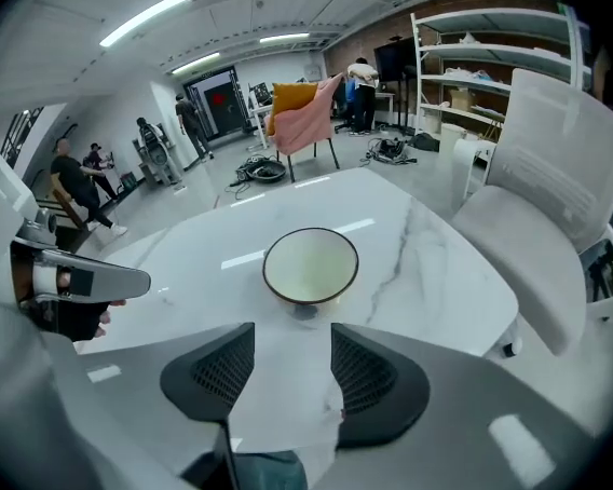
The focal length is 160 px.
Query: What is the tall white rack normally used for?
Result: It is normally used for storing things on its shelves.
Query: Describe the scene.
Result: A pale bowl with a dark rim sits on a white marble-patterned table, with gripper jaws in the foreground. Behind it is a bright workspace with chairs, shelving and cables on the floor. Several people are in the background.
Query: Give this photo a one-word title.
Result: Workspace
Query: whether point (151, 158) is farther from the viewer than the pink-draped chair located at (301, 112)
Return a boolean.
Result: True
